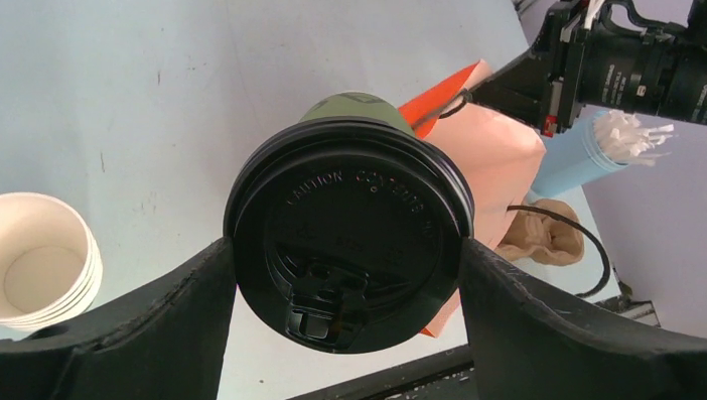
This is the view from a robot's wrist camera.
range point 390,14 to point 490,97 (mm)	490
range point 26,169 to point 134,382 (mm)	520
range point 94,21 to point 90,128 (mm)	156
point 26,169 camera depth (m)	0.475
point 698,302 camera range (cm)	79.3
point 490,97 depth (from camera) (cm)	39.6
